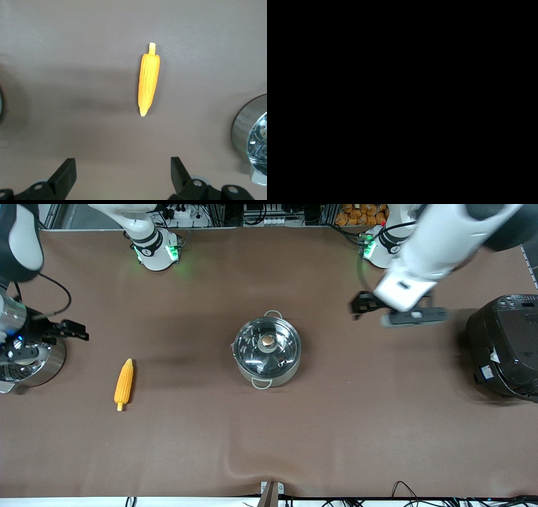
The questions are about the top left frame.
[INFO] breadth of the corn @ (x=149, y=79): 50 millimeters
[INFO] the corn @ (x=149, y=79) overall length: 209 millimeters
